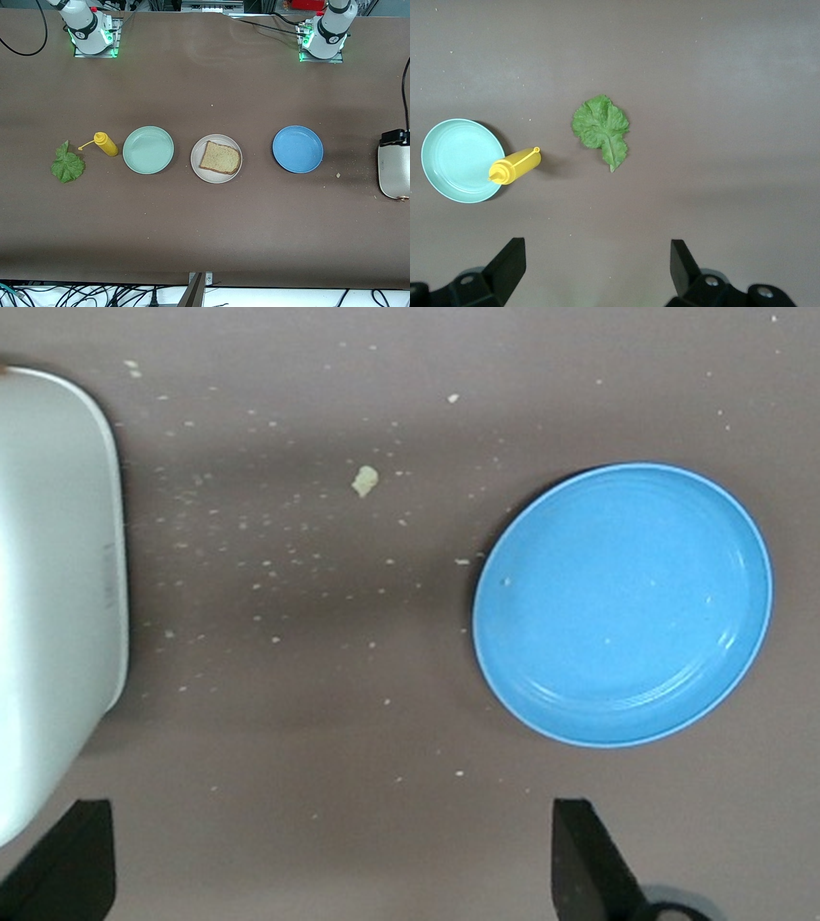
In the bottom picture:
(1) camera to the blue plate @ (624, 605) distance pls
Solution: 50.3 cm
(2) the blue plate @ (624, 605) broader than 25 cm
Answer yes or no.
Solution: No
